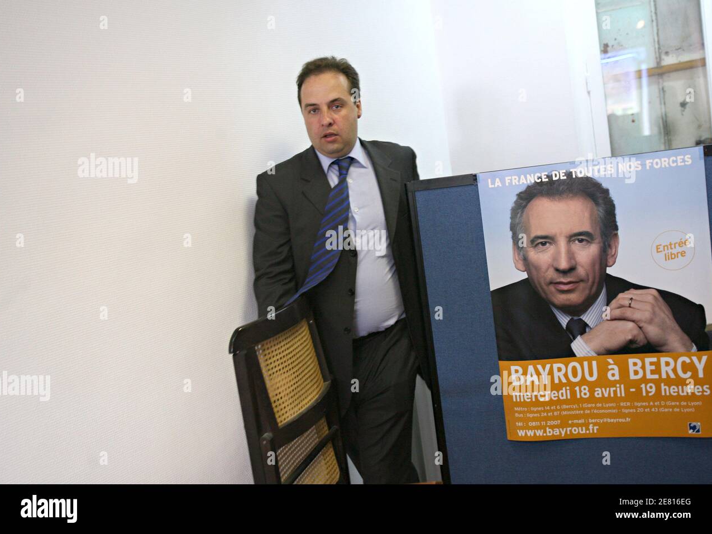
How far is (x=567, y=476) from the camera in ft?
5.47

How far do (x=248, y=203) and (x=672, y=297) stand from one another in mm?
1265

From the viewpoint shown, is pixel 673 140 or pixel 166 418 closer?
pixel 166 418

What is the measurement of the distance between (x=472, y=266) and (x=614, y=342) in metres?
0.41

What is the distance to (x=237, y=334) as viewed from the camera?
138cm

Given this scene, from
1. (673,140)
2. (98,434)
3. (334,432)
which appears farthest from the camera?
(673,140)

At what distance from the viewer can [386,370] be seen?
2.05 meters

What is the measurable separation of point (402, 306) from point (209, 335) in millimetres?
651

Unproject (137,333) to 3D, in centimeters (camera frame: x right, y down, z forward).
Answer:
(-53, 16, 153)

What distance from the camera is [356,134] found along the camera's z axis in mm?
2086

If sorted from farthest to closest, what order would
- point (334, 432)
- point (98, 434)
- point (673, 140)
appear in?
point (673, 140)
point (334, 432)
point (98, 434)

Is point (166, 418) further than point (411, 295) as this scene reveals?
No

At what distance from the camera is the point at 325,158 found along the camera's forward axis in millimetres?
2057

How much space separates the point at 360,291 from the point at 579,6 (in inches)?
90.7

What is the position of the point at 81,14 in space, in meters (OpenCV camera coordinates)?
(-0.65, -0.59, 1.47)

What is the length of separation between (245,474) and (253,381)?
0.64 metres

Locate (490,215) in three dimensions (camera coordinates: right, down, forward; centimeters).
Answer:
(36, -14, 167)

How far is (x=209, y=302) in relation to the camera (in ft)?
5.93

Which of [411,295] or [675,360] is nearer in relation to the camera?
[675,360]

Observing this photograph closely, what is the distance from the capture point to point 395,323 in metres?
2.08

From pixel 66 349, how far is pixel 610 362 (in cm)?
131

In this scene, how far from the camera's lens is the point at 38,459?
1.25 meters
